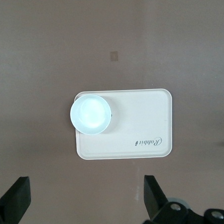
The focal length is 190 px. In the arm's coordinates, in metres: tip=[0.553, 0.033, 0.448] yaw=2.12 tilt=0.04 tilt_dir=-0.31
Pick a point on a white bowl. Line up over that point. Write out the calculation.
White bowl: at (91, 114)
Where the gripper would land: (100, 111)
Gap right in the image ~ -0.030 m
Gap up in the image ~ -0.009 m
Image right, in the arm's axes = (cos(yaw), sin(yaw)) = (cos(2.12), sin(2.12)) = (-0.522, 0.853)
Image up, in the arm's axes = (-sin(yaw), cos(yaw)) = (-0.853, -0.522)
Move = gap right * image right + gap up * image up = -0.030 * (-0.522, 0.853) + (-0.009) * (-0.853, -0.522) = (0.023, -0.021) m
New position = tip + move = (0.553, 0.033) + (0.023, -0.021) = (0.576, 0.012) m
Distance to move = sqrt(0.023**2 + (-0.021)**2) = 0.031 m
Lined up before moving (within 0.02 m)? 0.031 >= 0.02, so no
